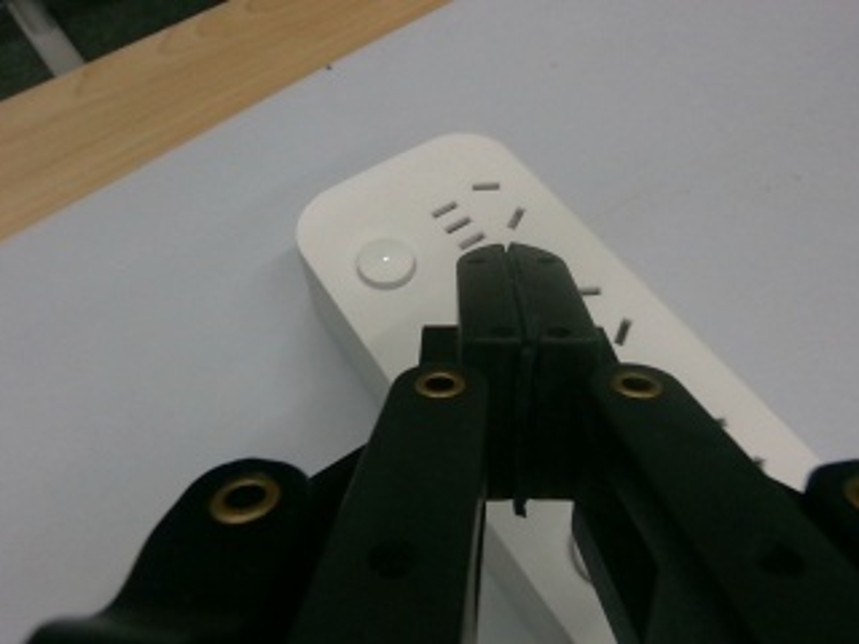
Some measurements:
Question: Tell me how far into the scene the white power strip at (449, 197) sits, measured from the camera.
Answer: ~162 mm

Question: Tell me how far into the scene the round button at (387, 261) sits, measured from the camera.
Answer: ~148 mm

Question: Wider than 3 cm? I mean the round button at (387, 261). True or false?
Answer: false

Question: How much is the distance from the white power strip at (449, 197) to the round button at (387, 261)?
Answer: ~28 mm

